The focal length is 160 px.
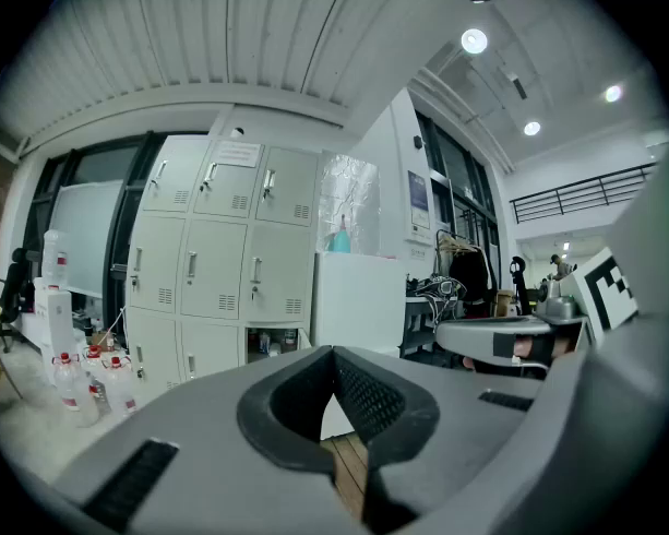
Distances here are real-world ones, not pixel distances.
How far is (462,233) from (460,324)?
10.954 feet

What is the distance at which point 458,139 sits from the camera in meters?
2.711

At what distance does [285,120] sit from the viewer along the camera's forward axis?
3.992ft

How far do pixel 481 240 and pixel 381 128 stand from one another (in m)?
2.877

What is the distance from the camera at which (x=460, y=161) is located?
2.829 metres

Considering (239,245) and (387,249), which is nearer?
(239,245)

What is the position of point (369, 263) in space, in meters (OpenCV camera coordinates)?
(0.175, -0.019, 0.814)

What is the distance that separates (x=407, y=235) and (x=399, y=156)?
0.988 metres

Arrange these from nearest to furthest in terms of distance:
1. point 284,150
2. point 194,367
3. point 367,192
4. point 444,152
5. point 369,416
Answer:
point 369,416 < point 194,367 < point 284,150 < point 367,192 < point 444,152

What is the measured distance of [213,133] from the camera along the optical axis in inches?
38.17

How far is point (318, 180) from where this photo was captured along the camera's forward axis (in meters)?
0.796

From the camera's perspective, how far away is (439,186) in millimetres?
2258

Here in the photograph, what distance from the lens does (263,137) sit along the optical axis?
1.140m

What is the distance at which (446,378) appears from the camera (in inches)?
2.26

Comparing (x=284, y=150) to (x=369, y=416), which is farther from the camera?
(x=284, y=150)

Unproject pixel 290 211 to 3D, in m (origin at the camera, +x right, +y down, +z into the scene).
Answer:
(-0.206, -0.266, 0.739)

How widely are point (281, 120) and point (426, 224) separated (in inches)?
72.14

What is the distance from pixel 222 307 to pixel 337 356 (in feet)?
2.337

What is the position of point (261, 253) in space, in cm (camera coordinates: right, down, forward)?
(-31.9, -5.9, 68.2)

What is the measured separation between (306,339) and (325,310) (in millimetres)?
152

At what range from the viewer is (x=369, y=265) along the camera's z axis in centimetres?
81.4

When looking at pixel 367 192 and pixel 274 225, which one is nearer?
pixel 274 225

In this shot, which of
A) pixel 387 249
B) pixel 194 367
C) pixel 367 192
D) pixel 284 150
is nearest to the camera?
pixel 194 367
